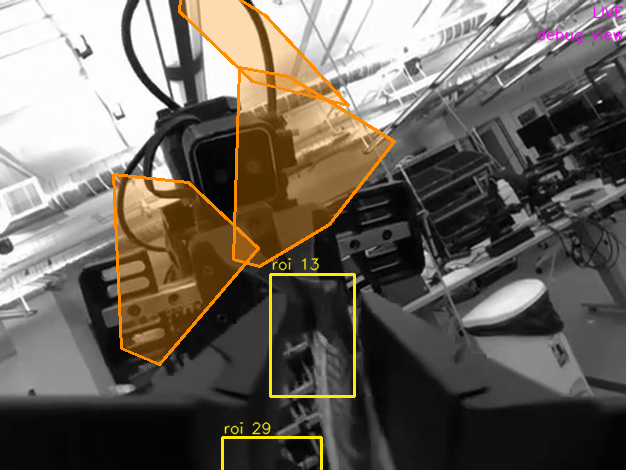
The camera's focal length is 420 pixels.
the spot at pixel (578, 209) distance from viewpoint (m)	2.49
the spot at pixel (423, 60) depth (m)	4.99
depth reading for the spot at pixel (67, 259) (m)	4.49
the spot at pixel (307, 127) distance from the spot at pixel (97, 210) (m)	2.42
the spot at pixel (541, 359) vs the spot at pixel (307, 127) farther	spot at pixel (307, 127)
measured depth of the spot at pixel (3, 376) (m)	4.51
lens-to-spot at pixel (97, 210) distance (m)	4.19
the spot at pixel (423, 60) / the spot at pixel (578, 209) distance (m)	3.13
